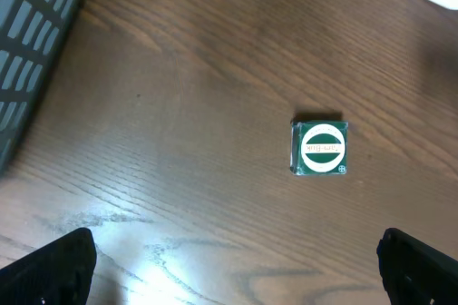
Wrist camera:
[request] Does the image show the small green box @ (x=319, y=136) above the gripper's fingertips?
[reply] Yes
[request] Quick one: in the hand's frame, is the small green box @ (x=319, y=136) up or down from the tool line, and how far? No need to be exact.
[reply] Down 7 cm
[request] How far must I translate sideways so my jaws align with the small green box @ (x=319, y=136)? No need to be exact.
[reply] Right 10 cm
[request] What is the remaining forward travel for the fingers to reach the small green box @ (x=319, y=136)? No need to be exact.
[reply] 24 cm
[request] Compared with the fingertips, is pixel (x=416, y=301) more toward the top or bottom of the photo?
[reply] Bottom
